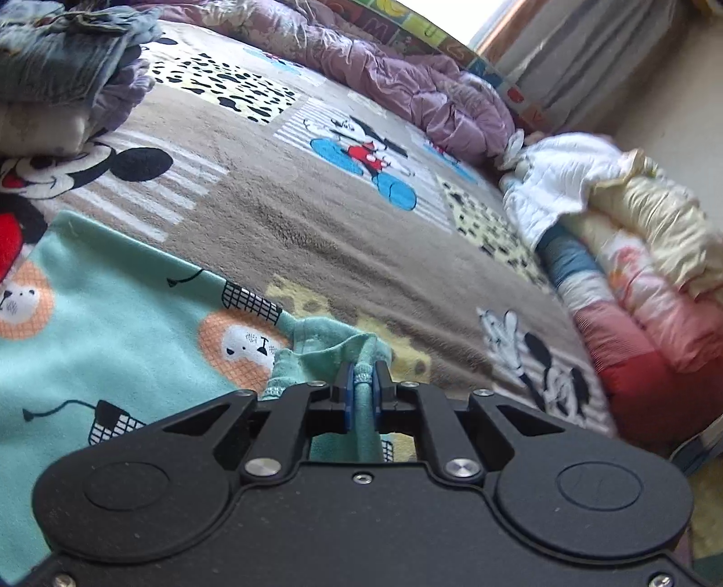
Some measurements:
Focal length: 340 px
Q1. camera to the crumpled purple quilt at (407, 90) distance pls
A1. Estimated at 105.6 centimeters.

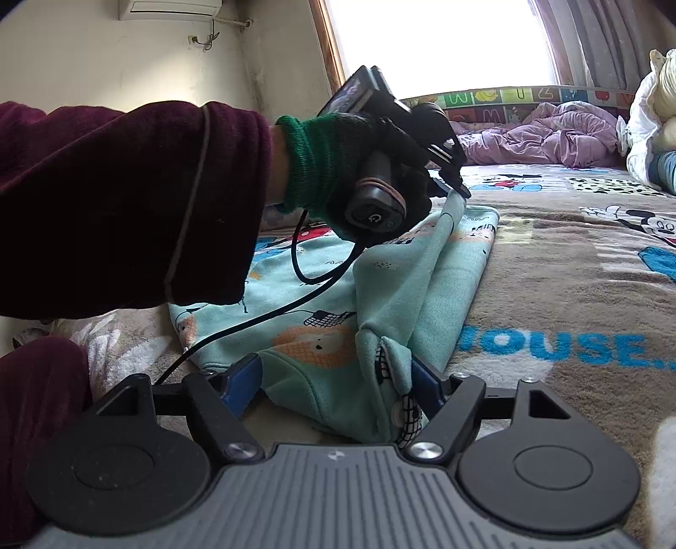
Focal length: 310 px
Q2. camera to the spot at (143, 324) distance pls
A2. Estimated at 31.5 centimeters.

